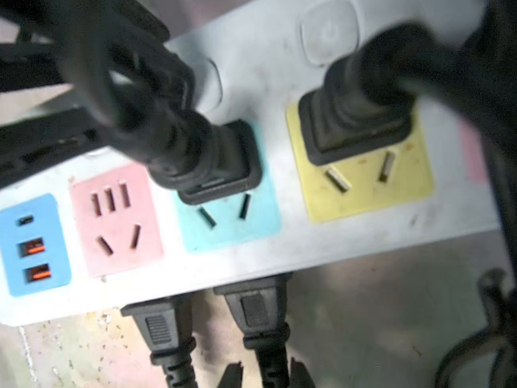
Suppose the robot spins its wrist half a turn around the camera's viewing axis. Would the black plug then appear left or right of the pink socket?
left
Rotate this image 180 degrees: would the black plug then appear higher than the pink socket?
yes
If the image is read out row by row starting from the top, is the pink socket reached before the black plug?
yes
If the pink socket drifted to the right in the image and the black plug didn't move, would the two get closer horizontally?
yes
